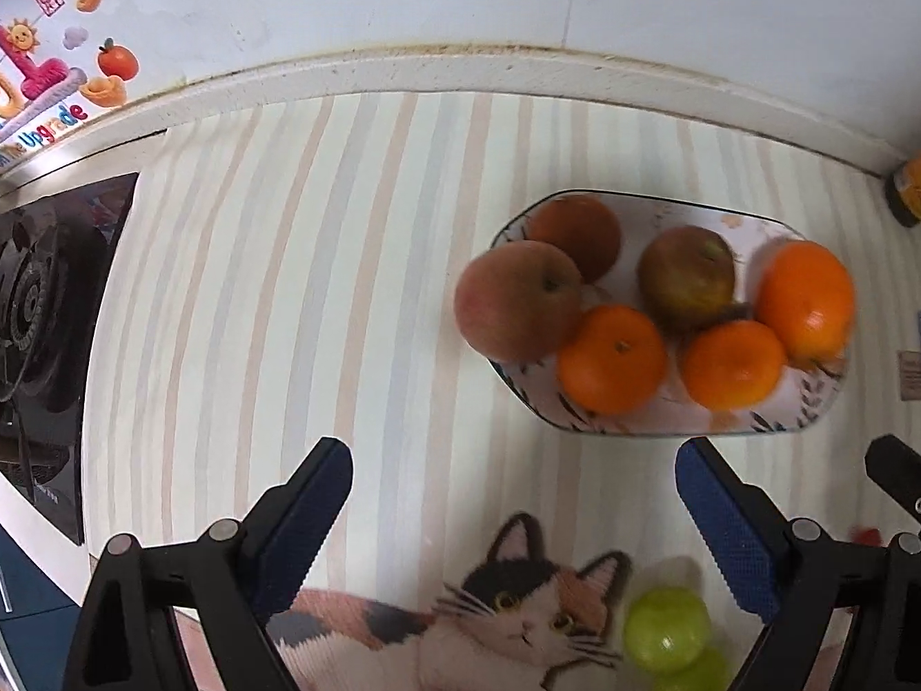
How wide is the brownish-red apple @ column 517, row 297, for grasping purposes?
A) 25.0 cm
B) 6.3 cm
C) 12.5 cm
Answer: B)
How far does the camera sit from the brownish-red apple @ column 517, row 297?
A) 9.8 cm
B) 19.5 cm
C) 76.6 cm
D) 38.6 cm
Answer: B)
